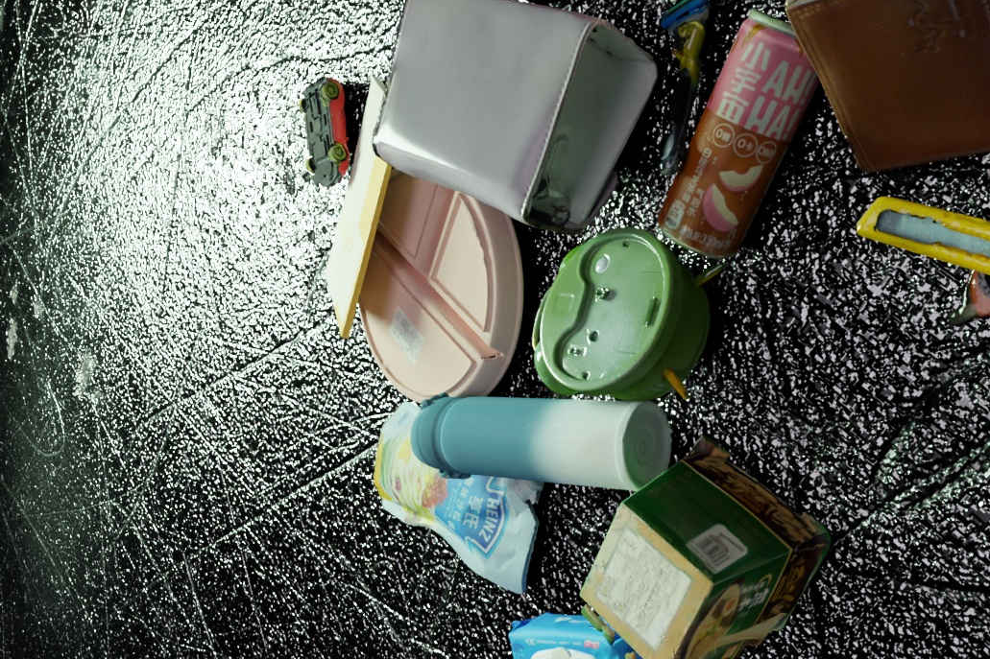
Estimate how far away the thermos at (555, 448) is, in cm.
67.3
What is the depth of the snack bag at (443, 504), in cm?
76.7
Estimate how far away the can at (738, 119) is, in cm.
55.3
